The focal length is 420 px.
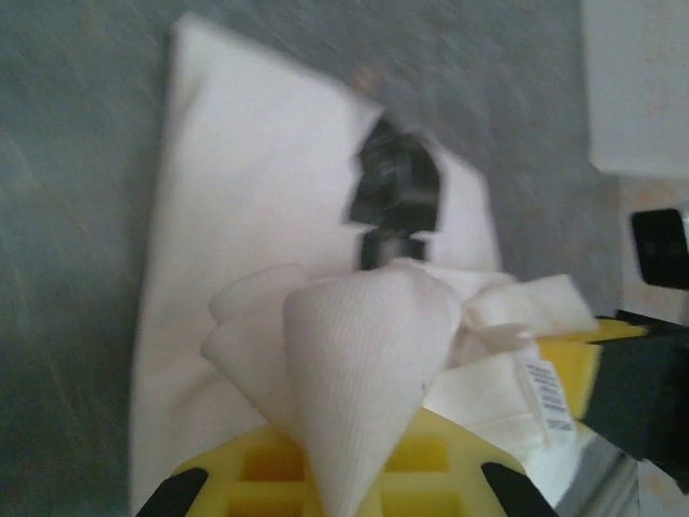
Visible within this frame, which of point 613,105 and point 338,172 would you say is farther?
point 613,105

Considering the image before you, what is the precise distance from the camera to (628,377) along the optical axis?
18.5cm

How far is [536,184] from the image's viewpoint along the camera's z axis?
1.237 ft

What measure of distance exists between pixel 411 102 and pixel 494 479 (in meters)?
0.22

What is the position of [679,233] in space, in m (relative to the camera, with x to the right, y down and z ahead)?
(0.173, -0.013, 0.212)

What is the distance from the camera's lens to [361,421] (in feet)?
0.20

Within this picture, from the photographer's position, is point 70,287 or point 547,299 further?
point 547,299

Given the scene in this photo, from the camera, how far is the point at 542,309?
0.21m

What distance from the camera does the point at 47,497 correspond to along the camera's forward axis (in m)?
0.12

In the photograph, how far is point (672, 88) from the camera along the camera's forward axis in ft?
1.33

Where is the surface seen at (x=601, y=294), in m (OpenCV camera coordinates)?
(0.326, 0.043, 0.522)

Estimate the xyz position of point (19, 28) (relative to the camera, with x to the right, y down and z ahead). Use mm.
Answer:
(-87, -63, 114)

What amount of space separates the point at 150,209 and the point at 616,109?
1.652ft

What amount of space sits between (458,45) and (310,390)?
0.29 meters

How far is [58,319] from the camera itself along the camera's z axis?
119 mm

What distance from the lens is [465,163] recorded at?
11.27 inches

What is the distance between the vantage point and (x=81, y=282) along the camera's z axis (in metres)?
0.12

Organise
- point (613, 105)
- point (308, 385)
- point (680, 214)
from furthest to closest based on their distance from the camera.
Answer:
1. point (613, 105)
2. point (680, 214)
3. point (308, 385)

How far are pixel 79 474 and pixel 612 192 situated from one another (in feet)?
2.14

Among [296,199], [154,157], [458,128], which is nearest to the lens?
[154,157]

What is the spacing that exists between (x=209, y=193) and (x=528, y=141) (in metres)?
0.31

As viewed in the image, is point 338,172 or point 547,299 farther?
point 547,299

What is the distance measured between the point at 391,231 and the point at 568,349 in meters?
0.10
